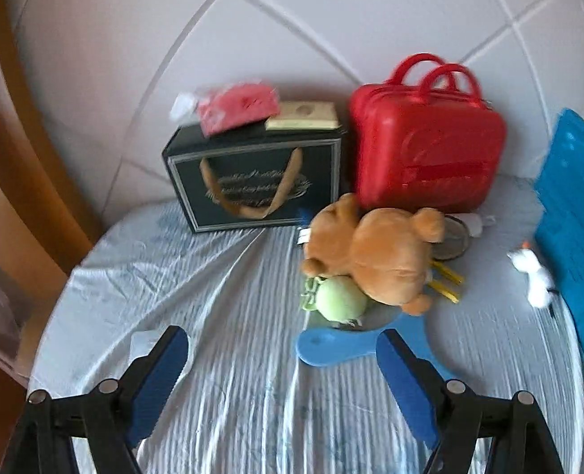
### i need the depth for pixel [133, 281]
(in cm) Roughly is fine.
Maybe 40 cm.

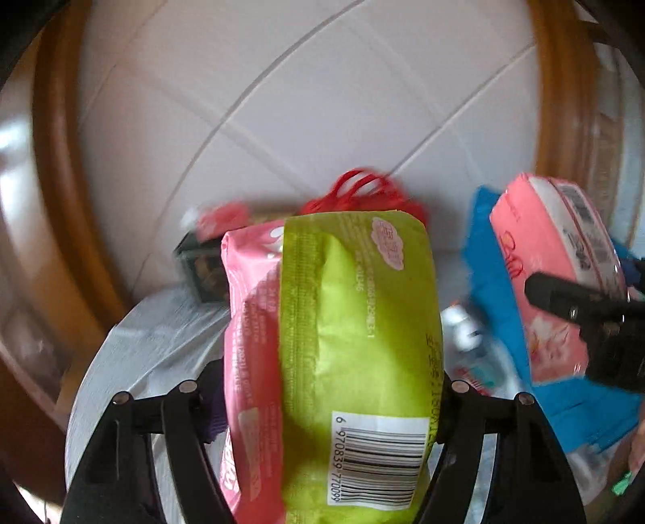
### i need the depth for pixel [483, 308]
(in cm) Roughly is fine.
Maybe 49 cm.

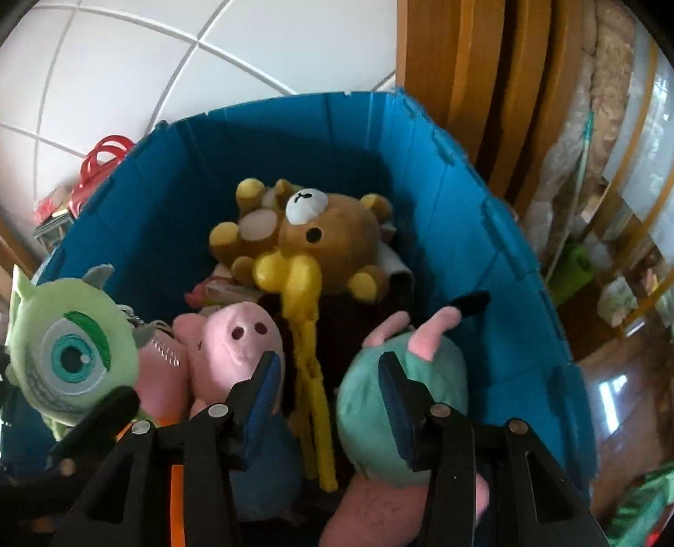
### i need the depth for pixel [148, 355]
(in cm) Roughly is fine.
Maybe 13 cm.

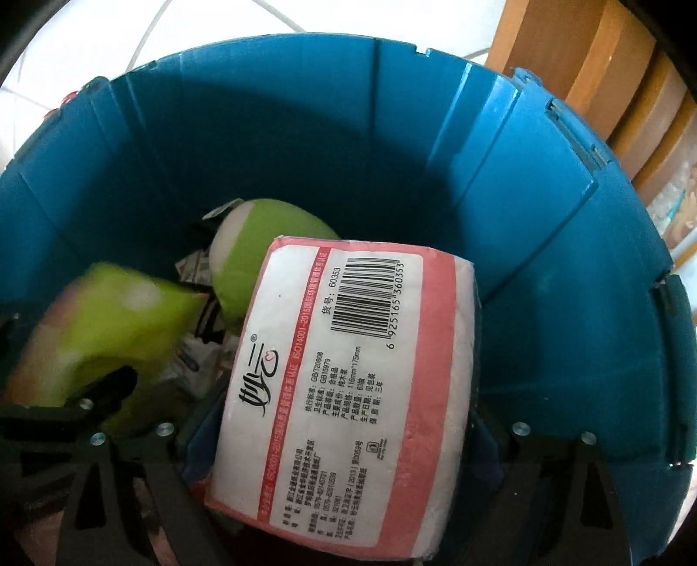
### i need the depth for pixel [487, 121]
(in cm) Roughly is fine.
Maybe 15 cm.

